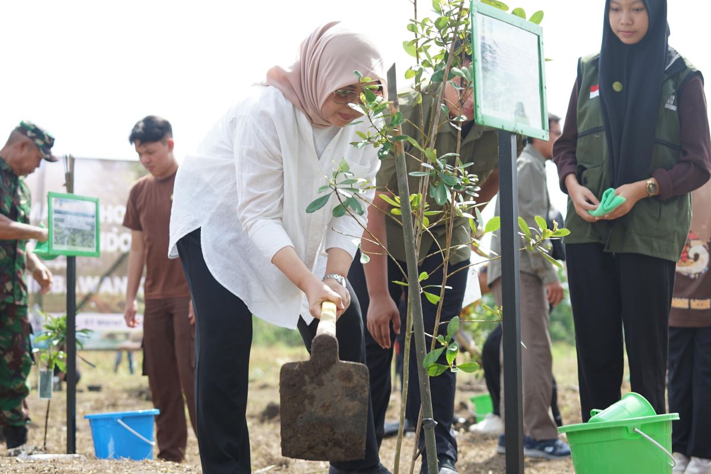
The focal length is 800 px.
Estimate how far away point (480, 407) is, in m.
6.53
